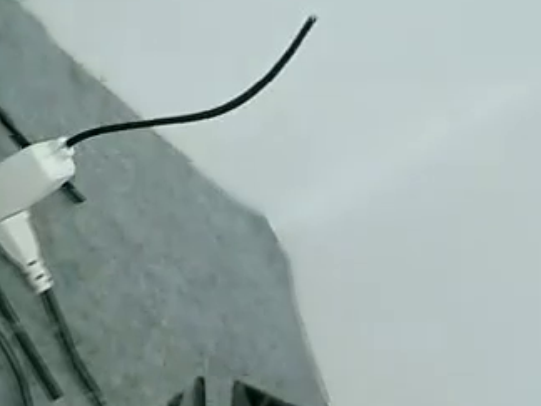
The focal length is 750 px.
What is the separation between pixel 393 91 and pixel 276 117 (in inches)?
4.58

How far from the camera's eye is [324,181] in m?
0.79

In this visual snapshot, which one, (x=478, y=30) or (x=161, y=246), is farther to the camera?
(x=478, y=30)

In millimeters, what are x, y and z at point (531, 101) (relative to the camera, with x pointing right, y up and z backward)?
(257, 100, -750)

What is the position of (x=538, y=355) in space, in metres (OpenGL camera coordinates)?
(0.242, -0.137, -0.669)

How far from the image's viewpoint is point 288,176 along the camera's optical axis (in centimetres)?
76.5

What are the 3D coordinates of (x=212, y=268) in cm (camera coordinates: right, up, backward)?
(-4.7, -5.2, -60.5)

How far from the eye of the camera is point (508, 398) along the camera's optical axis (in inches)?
26.22

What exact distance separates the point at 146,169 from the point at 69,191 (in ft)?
0.45

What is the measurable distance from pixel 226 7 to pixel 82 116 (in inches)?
5.39

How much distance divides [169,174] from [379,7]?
0.22m

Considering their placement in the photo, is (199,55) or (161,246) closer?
(161,246)

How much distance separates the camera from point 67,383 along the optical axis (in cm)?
35.2

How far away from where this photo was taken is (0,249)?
0.35m

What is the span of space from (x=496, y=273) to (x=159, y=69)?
1.188 ft

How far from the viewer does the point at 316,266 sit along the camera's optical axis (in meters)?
0.78

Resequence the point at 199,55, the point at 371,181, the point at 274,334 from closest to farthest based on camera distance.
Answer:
the point at 199,55 < the point at 274,334 < the point at 371,181

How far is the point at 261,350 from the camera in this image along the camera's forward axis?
61.7cm

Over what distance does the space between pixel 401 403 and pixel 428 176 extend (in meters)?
0.23

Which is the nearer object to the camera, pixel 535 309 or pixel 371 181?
pixel 535 309

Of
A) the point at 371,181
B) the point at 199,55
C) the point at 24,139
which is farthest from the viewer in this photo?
the point at 371,181

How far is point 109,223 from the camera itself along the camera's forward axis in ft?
1.56

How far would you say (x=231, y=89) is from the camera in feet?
2.09
